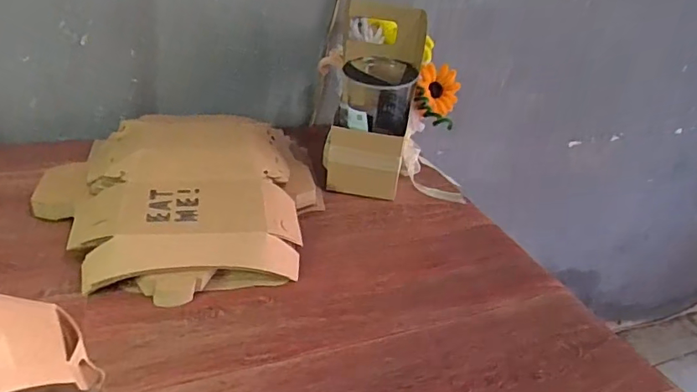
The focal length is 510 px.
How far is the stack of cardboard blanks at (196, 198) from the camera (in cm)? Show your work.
Edges: (31, 209), (324, 209)
Physical size ≈ 33.7 cm
Size in the image = 324 - 31 = 293 px
Distance = focal length * physical size / size in the image = 510 * 33.7 / 293 = 58.7 cm
